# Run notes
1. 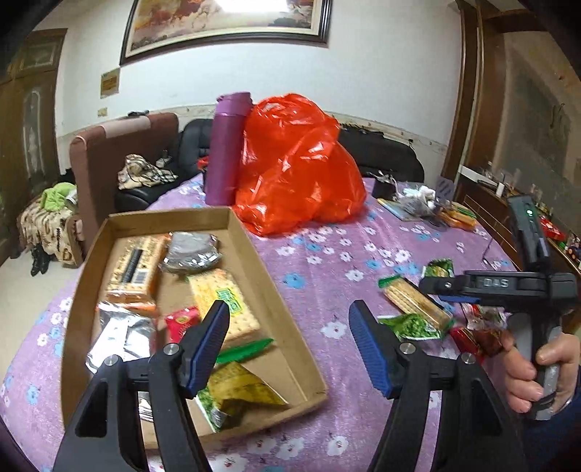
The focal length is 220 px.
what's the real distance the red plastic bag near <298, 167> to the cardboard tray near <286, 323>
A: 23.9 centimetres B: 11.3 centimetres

A

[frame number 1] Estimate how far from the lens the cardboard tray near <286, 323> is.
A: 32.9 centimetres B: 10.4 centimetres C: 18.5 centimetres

C

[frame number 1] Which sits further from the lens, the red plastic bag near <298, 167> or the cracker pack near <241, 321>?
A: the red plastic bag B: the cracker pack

A

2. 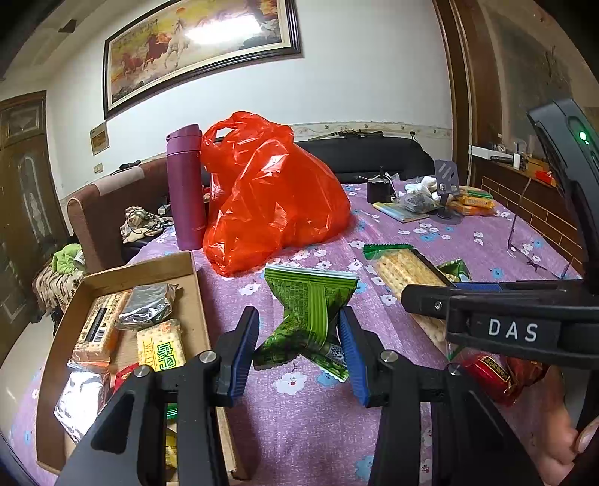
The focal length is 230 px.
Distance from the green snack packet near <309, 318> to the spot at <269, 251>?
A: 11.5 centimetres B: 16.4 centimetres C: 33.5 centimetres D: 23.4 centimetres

D

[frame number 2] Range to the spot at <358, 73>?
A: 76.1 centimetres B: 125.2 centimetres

B

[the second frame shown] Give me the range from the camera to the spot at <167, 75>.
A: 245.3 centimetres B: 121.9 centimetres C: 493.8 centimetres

B

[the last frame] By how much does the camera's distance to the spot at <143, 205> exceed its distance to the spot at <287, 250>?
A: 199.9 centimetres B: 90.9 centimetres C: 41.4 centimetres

B

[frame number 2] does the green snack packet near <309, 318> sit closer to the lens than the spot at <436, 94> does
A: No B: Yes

B

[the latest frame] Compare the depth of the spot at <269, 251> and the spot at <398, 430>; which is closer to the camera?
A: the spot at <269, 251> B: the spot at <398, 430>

B

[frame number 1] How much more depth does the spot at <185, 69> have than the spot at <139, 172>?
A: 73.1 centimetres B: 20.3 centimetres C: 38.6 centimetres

B

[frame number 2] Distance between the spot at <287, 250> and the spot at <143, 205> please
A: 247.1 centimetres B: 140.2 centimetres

B

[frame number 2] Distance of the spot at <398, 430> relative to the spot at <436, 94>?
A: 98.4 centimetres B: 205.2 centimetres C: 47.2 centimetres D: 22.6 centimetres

B

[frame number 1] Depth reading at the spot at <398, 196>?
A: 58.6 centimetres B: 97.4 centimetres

A

